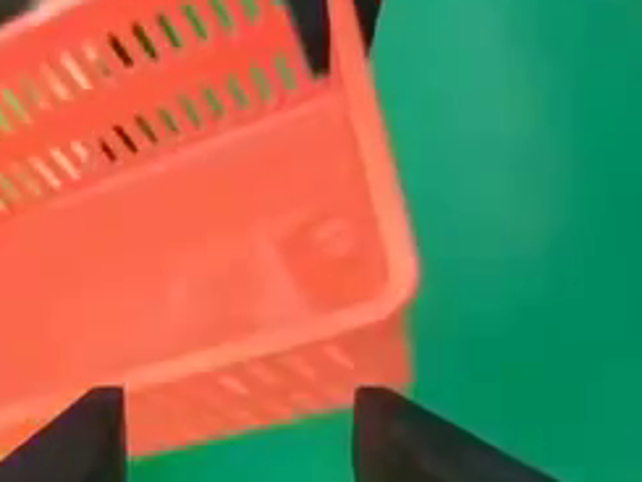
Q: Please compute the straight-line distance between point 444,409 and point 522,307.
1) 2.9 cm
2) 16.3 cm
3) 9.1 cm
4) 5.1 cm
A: 4) 5.1 cm
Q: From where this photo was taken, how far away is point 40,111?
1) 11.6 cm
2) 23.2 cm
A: 2) 23.2 cm
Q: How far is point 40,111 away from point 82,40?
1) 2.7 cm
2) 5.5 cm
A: 1) 2.7 cm
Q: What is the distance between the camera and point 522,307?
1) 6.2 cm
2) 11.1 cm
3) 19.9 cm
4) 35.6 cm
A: 4) 35.6 cm
